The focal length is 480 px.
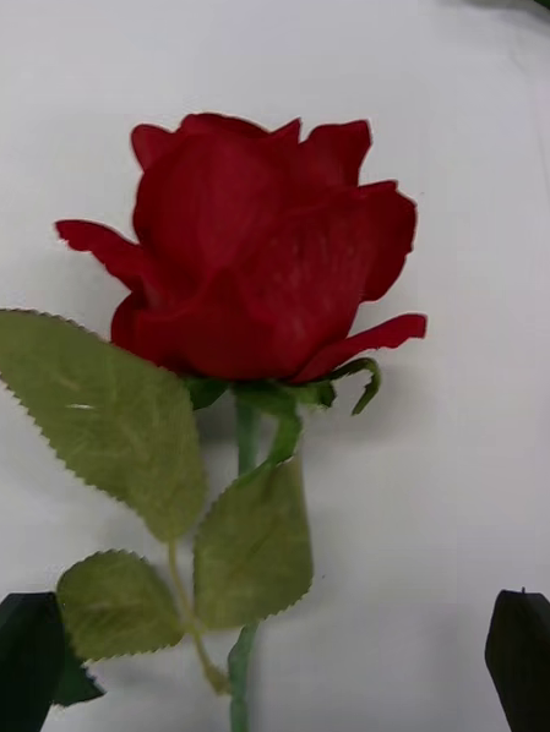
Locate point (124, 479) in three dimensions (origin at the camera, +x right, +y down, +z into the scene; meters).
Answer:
(-0.041, 0.031, 0.132)

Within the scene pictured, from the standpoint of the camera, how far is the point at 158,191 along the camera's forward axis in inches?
4.27

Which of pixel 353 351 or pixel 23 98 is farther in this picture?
pixel 23 98

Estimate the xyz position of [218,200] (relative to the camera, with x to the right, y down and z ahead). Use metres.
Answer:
(-0.012, -0.035, 0.101)

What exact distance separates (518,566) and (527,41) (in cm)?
21.4

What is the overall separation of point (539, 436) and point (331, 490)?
0.269 ft

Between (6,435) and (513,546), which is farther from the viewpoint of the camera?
(513,546)

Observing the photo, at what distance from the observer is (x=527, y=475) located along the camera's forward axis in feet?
0.566

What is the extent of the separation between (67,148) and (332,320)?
116 mm

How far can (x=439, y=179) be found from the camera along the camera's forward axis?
0.185 metres

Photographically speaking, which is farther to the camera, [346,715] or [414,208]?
[346,715]

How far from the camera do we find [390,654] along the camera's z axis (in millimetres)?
155

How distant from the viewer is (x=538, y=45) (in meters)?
0.203

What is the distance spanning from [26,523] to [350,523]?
0.101 m

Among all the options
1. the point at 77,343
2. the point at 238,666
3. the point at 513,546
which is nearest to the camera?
the point at 77,343

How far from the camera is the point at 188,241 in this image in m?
0.104

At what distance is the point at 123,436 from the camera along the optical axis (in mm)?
126

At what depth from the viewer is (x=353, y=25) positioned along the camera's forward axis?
189 millimetres

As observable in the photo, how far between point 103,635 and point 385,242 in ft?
0.392

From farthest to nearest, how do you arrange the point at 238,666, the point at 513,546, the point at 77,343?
the point at 513,546 → the point at 238,666 → the point at 77,343

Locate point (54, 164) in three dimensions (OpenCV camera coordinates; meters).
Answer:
(-0.074, -0.068, 0.161)

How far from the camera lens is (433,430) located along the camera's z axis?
0.169 meters

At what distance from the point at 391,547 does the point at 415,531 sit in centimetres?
1.0
